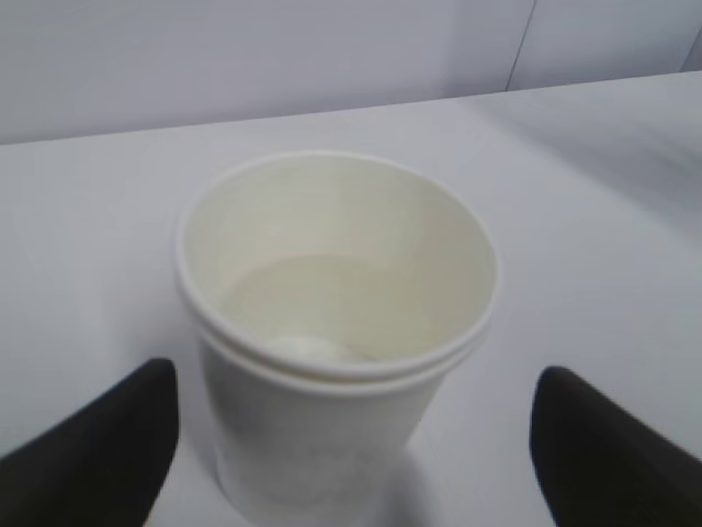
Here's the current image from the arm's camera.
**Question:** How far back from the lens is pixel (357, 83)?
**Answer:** 388 millimeters.

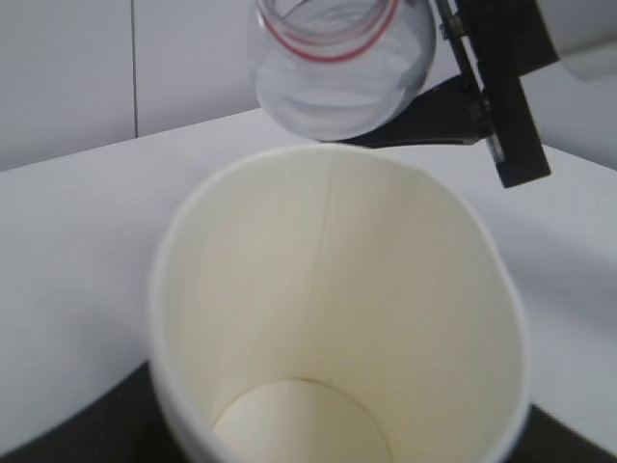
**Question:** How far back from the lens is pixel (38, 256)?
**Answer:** 257 millimeters.

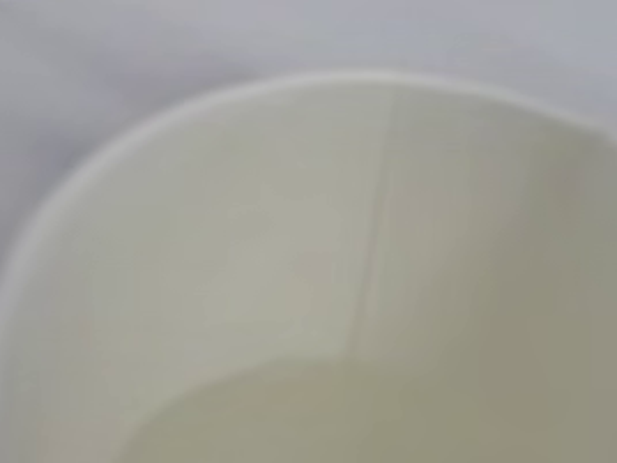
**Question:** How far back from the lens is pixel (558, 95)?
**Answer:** 436 millimeters.

